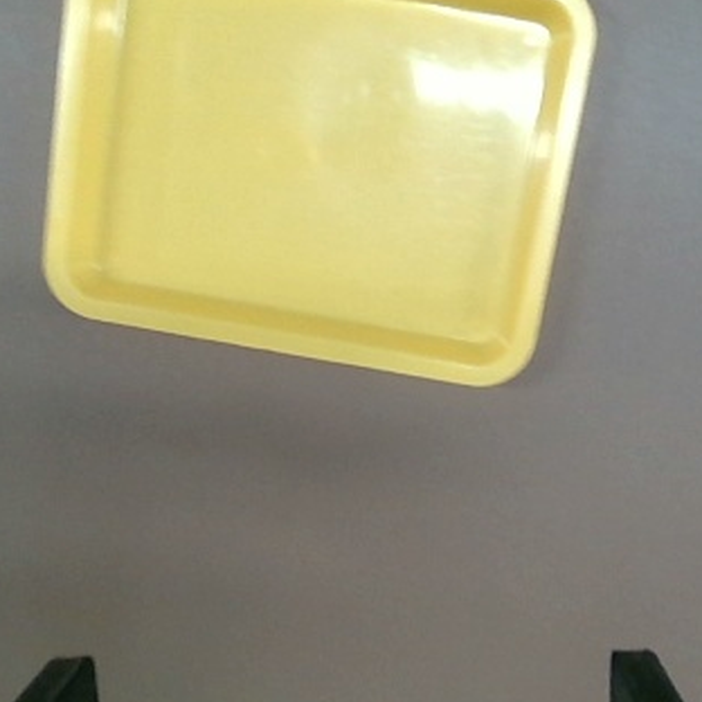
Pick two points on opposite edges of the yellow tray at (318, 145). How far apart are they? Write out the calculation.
True size ≈ 33.5 cm
Opposite edges: (56, 100), (566, 190)
Size in the image = √((566 - 56)² + (190 - 100)²) = 518 px
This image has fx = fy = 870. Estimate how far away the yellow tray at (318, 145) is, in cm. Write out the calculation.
Depth = focal length · true size / size in the image = 870 · 33.5 / 518 = 56.3 cm
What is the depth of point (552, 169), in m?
0.55
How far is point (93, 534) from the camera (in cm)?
64.6
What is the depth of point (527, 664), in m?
0.65
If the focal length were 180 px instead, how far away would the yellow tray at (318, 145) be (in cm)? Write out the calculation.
Depth = focal length · true size / size in the image = 180 · 33.5 / 518 = 11.6 cm
